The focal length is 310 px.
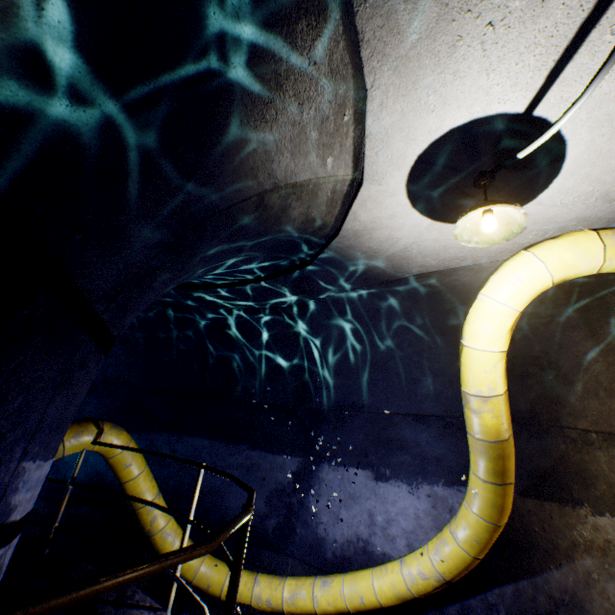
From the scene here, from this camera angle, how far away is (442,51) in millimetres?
1749

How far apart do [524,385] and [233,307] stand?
4818 millimetres

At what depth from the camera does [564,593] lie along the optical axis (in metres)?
3.51

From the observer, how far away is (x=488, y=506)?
3275 mm

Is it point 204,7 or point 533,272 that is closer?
point 204,7

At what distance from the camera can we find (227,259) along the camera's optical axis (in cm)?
349

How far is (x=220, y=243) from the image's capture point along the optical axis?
2918 millimetres

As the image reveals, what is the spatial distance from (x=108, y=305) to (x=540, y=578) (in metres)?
5.45

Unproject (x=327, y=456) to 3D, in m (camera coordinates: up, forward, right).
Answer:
(-2.80, 5.76, 0.37)

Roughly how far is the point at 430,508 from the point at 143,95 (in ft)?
18.2

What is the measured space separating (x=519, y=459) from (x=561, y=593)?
1.37 meters

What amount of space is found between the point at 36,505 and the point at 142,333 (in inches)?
160

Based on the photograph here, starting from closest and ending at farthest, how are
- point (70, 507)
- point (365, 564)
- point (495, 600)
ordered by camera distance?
point (495, 600)
point (365, 564)
point (70, 507)

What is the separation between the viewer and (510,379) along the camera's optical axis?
4254 millimetres

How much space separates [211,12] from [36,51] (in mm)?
870

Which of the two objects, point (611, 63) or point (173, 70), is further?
point (173, 70)

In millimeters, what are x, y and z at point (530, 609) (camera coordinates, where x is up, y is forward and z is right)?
(-3478, 3539, 2571)

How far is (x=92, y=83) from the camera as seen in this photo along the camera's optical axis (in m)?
1.62

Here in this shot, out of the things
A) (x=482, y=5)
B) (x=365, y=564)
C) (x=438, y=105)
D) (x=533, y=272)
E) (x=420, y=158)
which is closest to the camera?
(x=482, y=5)

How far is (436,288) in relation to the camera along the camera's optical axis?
164 inches

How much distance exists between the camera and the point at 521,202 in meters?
2.65

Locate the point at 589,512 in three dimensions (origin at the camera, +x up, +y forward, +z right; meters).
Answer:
(-2.50, 3.74, 3.43)

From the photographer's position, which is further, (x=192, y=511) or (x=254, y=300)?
(x=254, y=300)
